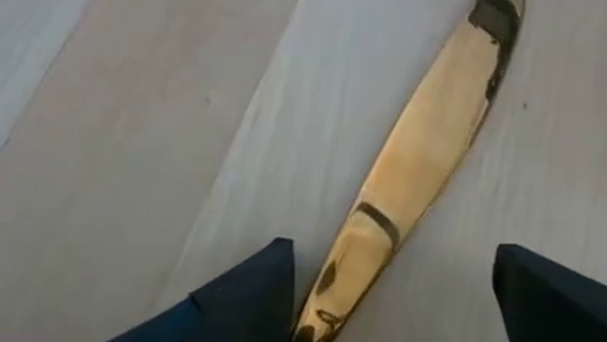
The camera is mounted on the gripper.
- What's the depth of the point @ x=415, y=193 in this frame, in millimeters? Leave out the unit.
= 104
- is the camera less than 200 millimetres away from the surface at x=270, y=154
= Yes.
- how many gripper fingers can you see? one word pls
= Two
- how far is the surface at x=148, y=196 from the surface at x=12, y=199 in real life
Answer in millimeters. Leave out the unit.
= 27
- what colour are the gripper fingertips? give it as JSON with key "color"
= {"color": "black"}
- Say how far the point @ x=415, y=193 is from the surface at x=491, y=231. Answer in millimeters. Leave out the unit.
= 20
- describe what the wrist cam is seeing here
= A long, slim, curved yellowish-tan object with dark brown markings lies diagonally on a pale surface with a wood-like grain. Two dark gripper fingers come in from the bottom edge, one on either side of its lower part. The object runs out of frame at the top and bottom.
